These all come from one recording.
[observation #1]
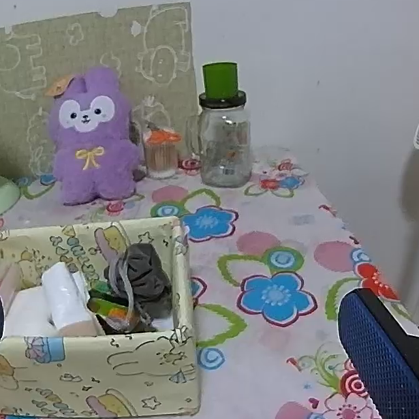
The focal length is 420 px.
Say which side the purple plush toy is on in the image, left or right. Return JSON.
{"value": "left"}

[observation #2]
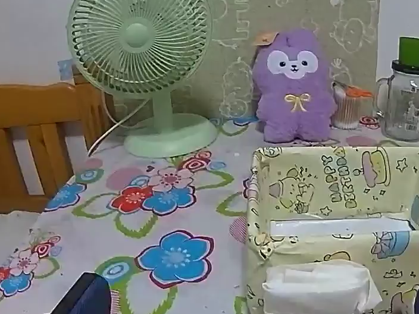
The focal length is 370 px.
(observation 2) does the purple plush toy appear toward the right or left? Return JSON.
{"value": "right"}

